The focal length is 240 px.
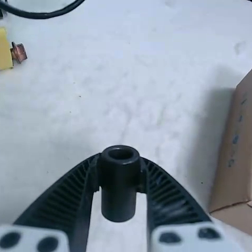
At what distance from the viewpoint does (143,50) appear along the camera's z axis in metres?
0.28

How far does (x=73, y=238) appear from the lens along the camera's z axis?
7.8 centimetres

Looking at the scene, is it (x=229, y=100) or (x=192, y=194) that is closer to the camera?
(x=192, y=194)

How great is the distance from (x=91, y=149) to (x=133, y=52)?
132 mm

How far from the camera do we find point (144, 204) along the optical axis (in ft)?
0.62

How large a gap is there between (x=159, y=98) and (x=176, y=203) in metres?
0.17

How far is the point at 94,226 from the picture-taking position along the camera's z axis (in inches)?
6.88

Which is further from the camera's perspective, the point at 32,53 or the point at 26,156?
the point at 32,53

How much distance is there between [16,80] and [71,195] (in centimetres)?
16.9

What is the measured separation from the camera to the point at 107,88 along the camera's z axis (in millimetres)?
242

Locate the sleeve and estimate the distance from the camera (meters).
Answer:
(118, 184), 0.120 meters

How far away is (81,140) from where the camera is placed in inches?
8.17

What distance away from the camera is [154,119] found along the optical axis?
0.763 ft

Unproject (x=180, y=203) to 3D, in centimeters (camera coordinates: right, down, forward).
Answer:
(2.1, 3.0, 9.2)

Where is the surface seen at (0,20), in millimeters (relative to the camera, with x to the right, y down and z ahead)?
(-138, -117, 263)

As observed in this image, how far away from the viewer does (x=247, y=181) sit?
0.15m

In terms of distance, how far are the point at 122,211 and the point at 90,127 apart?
10.4 cm
